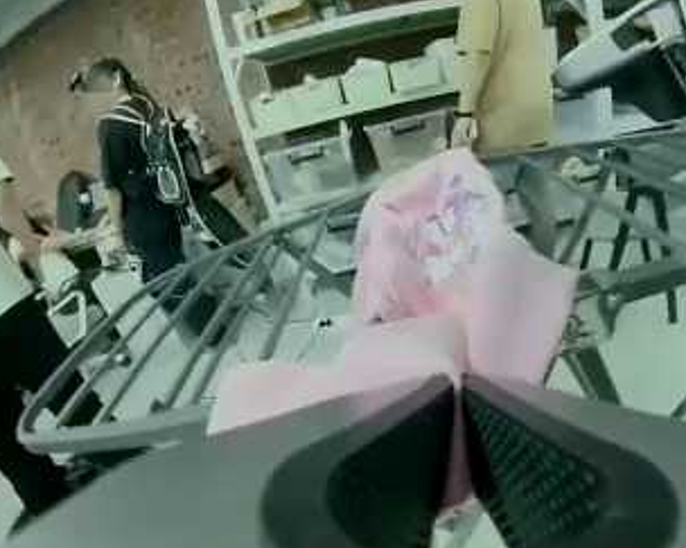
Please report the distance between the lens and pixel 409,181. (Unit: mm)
534 mm
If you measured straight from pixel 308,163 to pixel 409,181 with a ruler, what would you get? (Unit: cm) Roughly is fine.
118 cm
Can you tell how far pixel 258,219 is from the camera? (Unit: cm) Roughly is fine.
261 cm
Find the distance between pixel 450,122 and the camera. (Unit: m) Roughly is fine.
1.56 m
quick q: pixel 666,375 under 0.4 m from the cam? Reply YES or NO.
NO
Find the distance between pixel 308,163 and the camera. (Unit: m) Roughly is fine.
1.62 m
